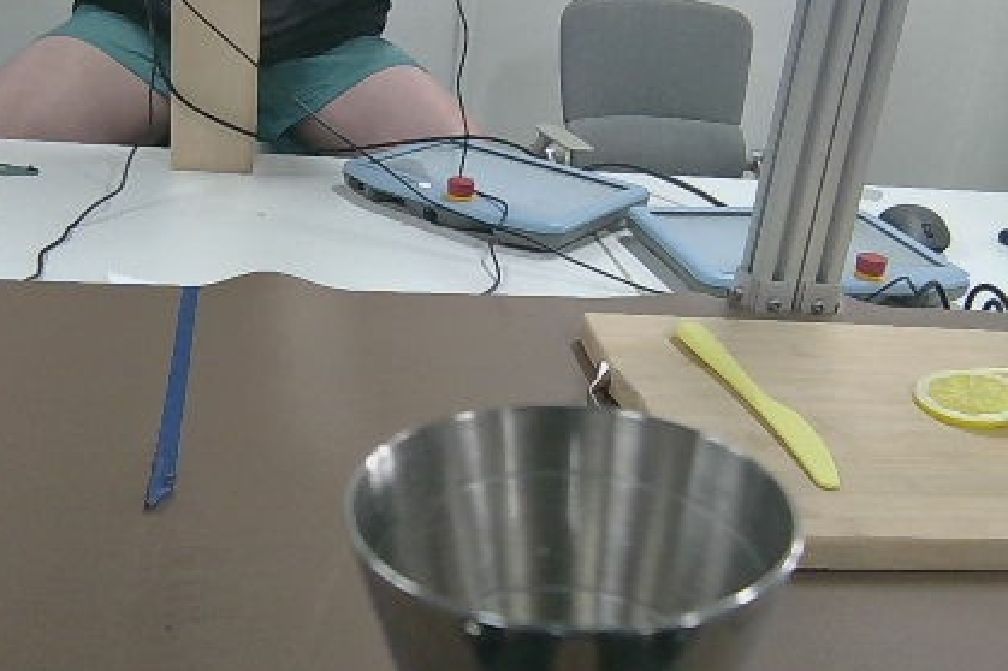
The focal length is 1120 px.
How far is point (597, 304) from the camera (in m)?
0.747
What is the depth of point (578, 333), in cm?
69.3
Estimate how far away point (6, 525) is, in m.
0.459
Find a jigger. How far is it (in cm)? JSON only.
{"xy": [573, 566], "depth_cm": 14.4}
